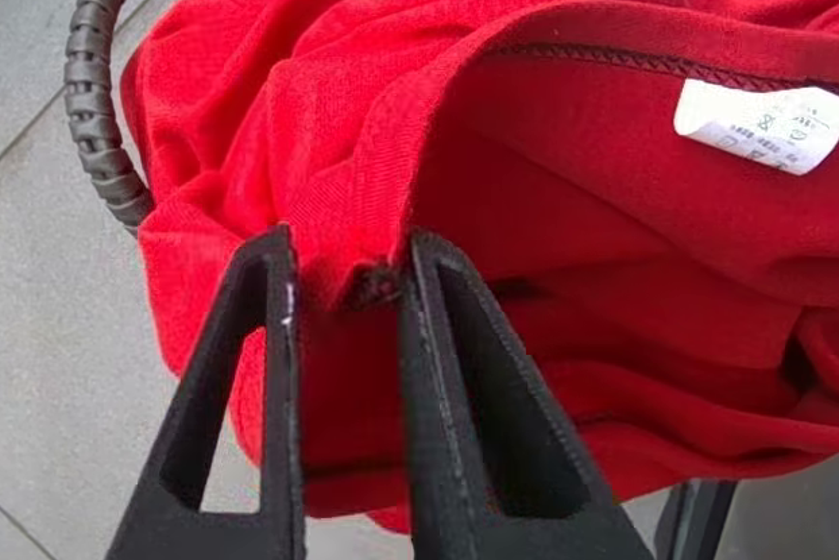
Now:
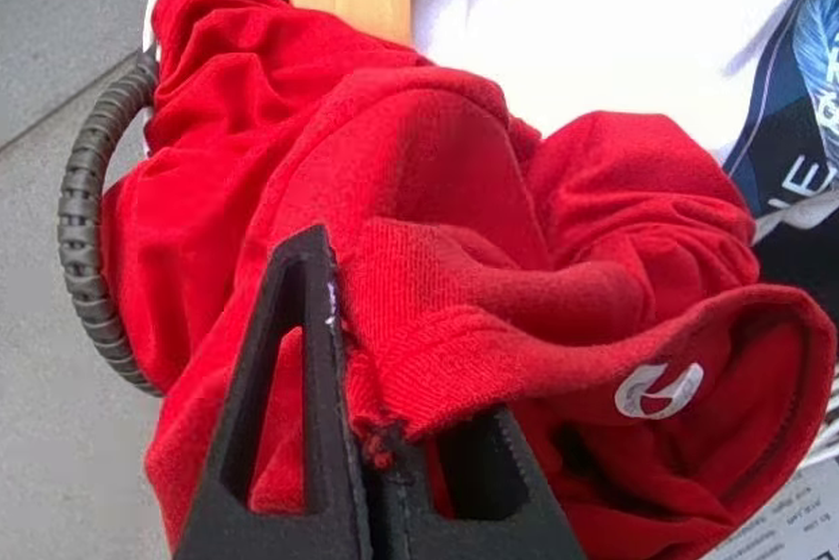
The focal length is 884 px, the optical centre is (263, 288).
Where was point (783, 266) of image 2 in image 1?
out of view
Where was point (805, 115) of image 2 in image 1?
out of view
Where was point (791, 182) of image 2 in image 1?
out of view
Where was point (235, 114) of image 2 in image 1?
out of view
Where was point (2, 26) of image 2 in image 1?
out of view
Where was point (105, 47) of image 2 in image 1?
out of view
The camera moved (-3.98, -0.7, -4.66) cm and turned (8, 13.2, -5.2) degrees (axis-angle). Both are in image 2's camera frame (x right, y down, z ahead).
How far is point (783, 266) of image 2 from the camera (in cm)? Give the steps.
In image 1: out of view, so can't triangulate
Depth ≈ 34.4 cm
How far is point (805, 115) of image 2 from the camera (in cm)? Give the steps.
In image 1: out of view, so can't triangulate
Depth ≈ 29.1 cm
